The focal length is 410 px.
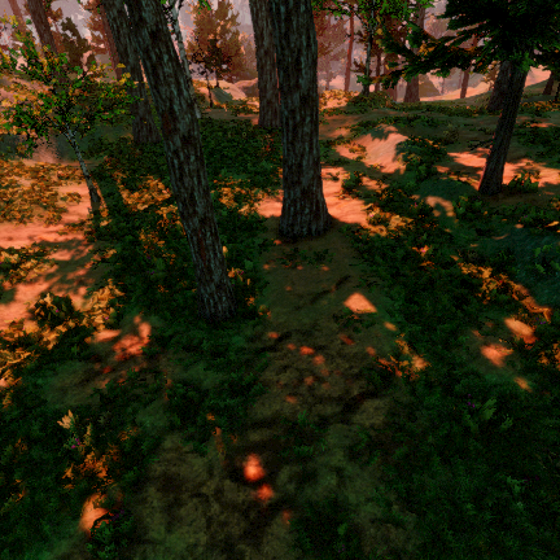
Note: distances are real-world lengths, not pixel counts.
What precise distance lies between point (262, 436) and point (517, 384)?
3965 millimetres

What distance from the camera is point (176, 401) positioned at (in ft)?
22.0

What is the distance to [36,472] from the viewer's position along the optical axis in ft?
18.9

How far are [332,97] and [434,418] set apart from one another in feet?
77.3

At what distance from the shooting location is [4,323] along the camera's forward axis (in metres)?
9.08

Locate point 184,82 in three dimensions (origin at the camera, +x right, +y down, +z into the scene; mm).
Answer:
(-1423, -2913, 6338)

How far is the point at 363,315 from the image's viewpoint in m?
8.03

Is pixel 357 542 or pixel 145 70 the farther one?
pixel 145 70

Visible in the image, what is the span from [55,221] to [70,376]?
825 centimetres

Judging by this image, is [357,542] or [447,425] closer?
[357,542]

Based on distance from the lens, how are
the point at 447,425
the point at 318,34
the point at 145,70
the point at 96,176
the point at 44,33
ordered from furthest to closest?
1. the point at 318,34
2. the point at 44,33
3. the point at 96,176
4. the point at 145,70
5. the point at 447,425

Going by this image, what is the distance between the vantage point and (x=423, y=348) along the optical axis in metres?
7.03

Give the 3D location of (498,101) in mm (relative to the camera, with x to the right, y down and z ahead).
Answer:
(11202, -9071, 22229)

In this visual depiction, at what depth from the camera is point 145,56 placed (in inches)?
237

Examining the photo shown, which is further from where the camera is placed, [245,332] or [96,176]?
[96,176]

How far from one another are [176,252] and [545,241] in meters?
8.65

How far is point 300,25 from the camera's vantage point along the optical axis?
8.86 meters

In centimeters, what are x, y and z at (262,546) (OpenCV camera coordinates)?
(-21, 318, 474)

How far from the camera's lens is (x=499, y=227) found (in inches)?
396

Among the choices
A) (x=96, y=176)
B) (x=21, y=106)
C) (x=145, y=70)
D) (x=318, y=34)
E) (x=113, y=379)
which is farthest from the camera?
(x=318, y=34)

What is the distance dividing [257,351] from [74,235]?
27.9 ft

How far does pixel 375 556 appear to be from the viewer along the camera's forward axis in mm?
4348

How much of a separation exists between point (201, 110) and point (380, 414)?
88.7 ft
